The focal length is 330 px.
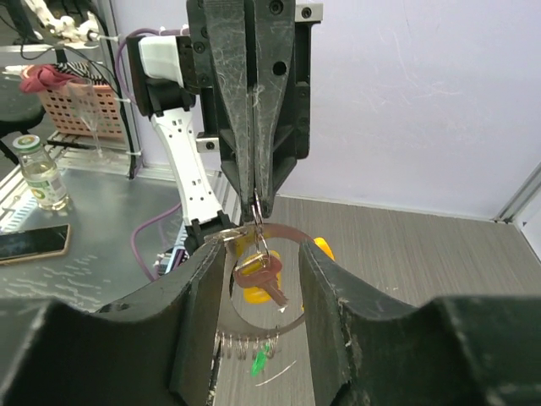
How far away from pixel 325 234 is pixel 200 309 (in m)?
0.70

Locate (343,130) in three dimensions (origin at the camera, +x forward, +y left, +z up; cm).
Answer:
(78.7, -18.4, 18.0)

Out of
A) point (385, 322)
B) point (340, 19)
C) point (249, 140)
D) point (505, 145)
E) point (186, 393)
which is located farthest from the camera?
point (505, 145)

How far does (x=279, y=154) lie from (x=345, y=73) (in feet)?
1.84

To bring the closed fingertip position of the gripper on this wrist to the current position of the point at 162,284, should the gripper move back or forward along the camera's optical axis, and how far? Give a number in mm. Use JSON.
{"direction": "back", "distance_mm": 58}

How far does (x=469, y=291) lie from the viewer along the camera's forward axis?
69.3 centimetres

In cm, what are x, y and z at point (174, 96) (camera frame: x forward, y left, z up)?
(53.8, 14.8, 17.8)

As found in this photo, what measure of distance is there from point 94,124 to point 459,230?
972mm

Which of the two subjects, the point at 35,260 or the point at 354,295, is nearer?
the point at 354,295

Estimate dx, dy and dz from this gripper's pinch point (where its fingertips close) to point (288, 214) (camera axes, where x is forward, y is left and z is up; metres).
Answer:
(0.664, -0.058, -0.001)

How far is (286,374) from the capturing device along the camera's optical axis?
1.777 feet

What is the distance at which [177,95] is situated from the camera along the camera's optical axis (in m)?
0.54

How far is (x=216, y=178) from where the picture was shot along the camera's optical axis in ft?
2.86

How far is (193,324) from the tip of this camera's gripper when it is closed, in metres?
0.07

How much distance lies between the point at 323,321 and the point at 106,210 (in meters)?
0.78

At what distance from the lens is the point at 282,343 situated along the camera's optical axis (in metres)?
0.58

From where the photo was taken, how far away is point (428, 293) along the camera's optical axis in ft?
2.23

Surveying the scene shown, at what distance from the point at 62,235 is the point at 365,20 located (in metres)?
0.74

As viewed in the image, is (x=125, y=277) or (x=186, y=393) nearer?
(x=186, y=393)

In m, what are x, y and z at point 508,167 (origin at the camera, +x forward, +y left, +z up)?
(0.815, -0.602, 0.096)

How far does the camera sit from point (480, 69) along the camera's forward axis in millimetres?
667

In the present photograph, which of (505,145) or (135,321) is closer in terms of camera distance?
(135,321)

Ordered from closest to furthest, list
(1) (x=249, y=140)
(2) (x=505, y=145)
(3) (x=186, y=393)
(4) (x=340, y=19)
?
(3) (x=186, y=393)
(1) (x=249, y=140)
(4) (x=340, y=19)
(2) (x=505, y=145)

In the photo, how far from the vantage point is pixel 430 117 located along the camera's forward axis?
2.445 ft

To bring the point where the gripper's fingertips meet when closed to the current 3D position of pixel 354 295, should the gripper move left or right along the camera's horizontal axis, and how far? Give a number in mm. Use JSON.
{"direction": "right", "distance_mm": 24}

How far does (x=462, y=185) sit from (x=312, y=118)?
0.44 m

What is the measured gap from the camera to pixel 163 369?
63 mm
